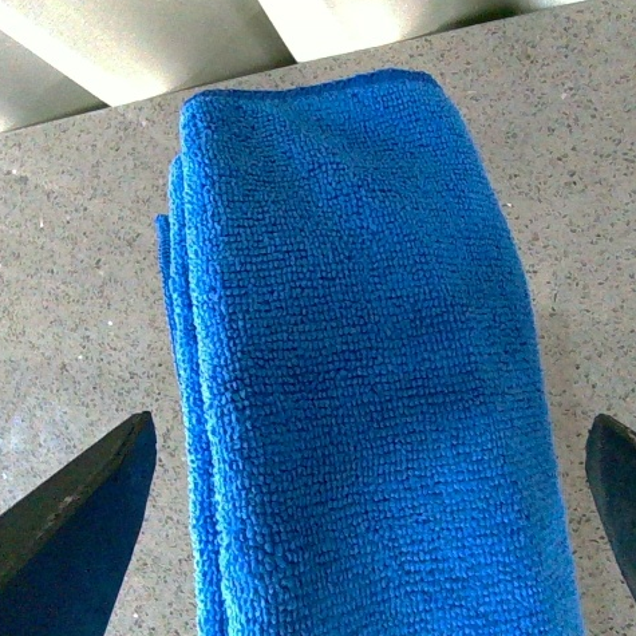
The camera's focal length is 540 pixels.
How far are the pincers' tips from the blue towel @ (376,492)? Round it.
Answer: roughly 1 inch
